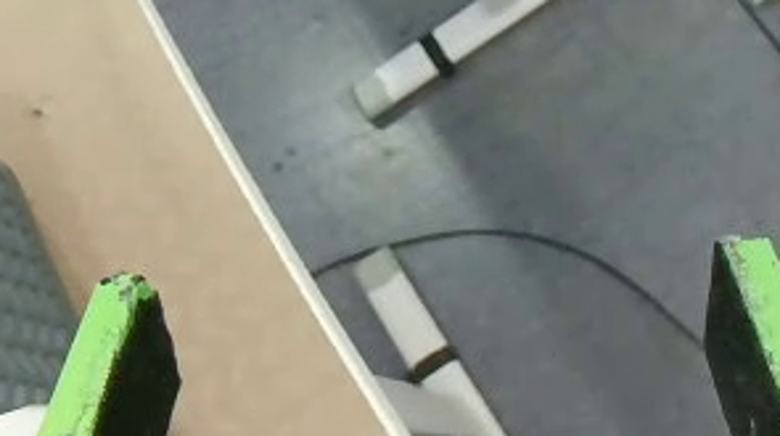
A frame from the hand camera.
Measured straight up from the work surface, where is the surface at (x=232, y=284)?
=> 0.0 centimetres
